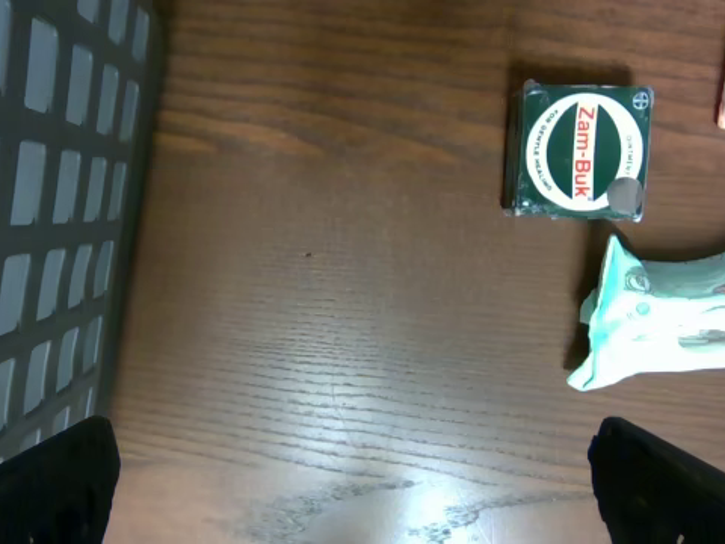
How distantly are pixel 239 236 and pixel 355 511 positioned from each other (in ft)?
0.567

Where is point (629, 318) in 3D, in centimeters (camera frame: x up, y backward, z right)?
(-2.2, -23.2, 12.5)

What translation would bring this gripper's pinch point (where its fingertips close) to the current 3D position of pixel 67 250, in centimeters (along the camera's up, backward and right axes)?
(4.3, -9.7, -11.5)

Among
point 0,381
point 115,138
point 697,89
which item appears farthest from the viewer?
point 697,89

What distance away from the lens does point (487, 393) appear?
0.905 ft

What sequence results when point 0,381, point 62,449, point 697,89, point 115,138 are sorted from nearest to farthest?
point 62,449 < point 0,381 < point 115,138 < point 697,89

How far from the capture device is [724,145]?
25.8 centimetres

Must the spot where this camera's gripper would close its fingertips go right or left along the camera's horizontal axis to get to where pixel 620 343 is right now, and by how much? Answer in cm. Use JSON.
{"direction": "right", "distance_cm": 12.7}

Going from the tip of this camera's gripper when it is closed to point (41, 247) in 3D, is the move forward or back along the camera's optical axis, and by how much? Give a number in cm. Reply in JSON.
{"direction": "forward", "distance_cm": 7.6}

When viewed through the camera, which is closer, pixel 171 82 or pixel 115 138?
pixel 115 138

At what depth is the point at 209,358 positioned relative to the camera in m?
0.279

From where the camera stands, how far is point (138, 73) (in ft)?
0.761

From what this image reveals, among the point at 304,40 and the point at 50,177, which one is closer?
the point at 50,177

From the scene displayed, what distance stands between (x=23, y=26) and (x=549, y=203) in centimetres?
21.7

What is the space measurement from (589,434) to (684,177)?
5.81 inches

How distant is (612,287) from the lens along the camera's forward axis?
0.763ft

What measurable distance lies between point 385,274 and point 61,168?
0.161 meters

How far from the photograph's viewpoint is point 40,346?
18.3 cm

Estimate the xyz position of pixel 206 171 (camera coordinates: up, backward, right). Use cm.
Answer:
(5.5, -26.8, -8.6)

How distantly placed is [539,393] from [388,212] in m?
0.131

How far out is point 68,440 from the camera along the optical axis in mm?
82

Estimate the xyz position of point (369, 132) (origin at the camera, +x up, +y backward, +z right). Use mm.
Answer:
(75, -263, 3)

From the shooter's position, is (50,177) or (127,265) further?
(127,265)

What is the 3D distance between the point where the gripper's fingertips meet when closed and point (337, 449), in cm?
19.9

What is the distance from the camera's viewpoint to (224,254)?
0.273m

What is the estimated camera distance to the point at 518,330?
0.271m

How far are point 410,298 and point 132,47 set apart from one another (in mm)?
184
